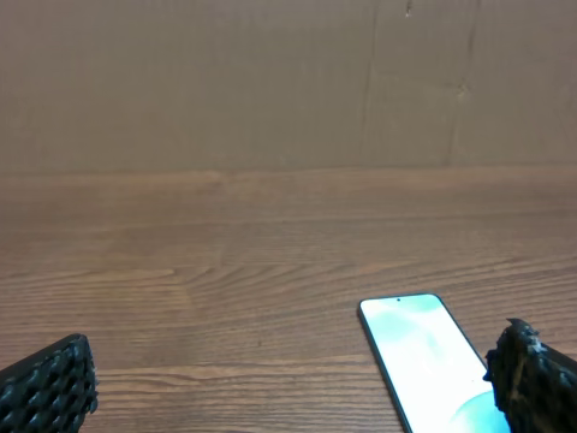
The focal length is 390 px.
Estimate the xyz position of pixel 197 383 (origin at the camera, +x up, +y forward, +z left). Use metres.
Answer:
(-0.121, 0.282, 0.066)

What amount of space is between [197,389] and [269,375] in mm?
53

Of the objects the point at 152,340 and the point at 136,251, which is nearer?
the point at 152,340

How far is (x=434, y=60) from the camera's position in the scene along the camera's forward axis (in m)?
0.564

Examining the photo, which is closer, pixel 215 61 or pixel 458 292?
pixel 458 292

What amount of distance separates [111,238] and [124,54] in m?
0.265

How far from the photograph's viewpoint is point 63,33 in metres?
0.517

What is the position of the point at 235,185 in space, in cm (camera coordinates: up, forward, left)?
(4.5, 57.2, 7.9)

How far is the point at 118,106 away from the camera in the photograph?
0.565 metres

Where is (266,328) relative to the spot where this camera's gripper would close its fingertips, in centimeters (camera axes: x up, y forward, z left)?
(-6.1, 23.4, 1.7)

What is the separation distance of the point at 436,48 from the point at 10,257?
1.975 feet

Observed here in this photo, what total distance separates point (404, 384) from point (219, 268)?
0.207 meters

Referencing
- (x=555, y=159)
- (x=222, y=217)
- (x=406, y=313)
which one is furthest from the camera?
(x=555, y=159)

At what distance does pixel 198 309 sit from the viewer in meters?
0.349

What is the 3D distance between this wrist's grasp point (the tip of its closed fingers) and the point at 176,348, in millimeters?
243

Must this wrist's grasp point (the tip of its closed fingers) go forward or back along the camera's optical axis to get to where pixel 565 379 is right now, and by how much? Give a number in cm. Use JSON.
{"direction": "back", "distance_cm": 2.5}

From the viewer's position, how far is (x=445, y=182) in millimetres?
588

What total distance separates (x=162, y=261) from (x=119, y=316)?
83mm

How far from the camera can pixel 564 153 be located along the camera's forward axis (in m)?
0.646

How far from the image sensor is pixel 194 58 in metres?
0.542

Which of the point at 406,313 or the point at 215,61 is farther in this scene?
the point at 215,61

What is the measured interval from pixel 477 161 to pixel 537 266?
0.279 metres

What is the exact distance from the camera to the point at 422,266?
0.407 meters

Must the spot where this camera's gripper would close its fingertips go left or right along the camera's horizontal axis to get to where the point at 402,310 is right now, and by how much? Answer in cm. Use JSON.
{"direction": "right", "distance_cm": 10.2}

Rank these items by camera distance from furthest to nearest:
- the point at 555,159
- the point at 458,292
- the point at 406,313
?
the point at 555,159
the point at 458,292
the point at 406,313

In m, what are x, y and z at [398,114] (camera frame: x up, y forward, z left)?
(0.155, 0.597, -0.167)

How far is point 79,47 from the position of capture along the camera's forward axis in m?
0.526
